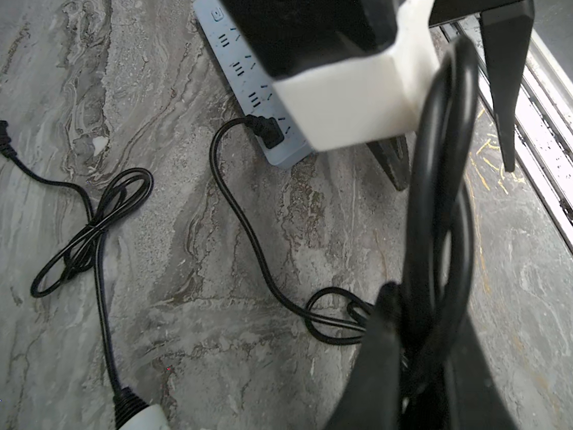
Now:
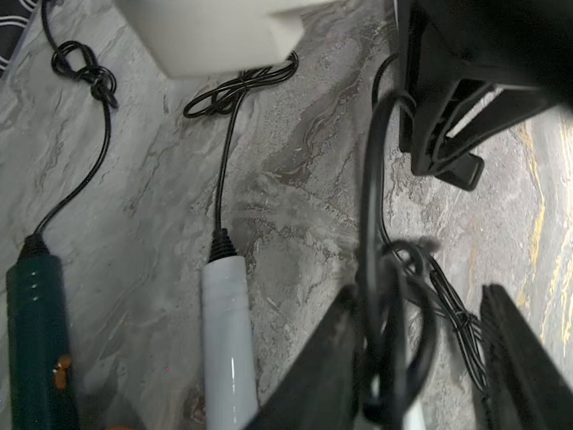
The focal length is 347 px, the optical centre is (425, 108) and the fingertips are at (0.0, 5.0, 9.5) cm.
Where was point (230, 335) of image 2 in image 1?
out of view
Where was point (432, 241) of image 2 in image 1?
[344, 275]
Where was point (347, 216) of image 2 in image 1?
[255, 299]
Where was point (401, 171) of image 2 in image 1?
[292, 226]
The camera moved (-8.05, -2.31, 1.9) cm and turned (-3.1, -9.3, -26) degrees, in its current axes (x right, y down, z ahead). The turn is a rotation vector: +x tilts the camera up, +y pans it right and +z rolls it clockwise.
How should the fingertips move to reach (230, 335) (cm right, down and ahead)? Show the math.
Match in image 1: out of view, so can't triangulate
Depth by eye ≈ 27.4 cm
Right of the camera ≈ -15.4 cm
Down from the camera ≈ 16.9 cm
Offset = (right, down, depth) - fingertips = (-15.4, 16.9, 27.4) - (0.0, 5.0, 9.5) = (-15.4, 11.9, 17.9) cm
Would the fingertips close on that exact spot? no
